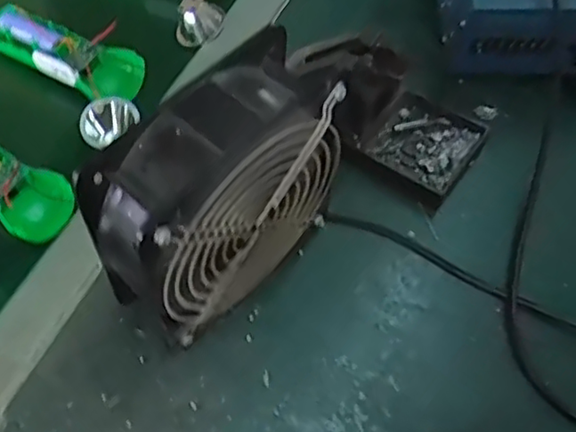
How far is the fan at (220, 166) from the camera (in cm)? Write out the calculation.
Opposite edges: (114, 295), (394, 51)
Physical span: about 20.6 cm
Span in pixels = sqrt((394 - 114)^2 + (295 - 51)^2) = 371 px
Focal length: about 650 px
Distance = focal length * physical span / span in pixels = 650 * 20.6 / 371 = 36.1 cm
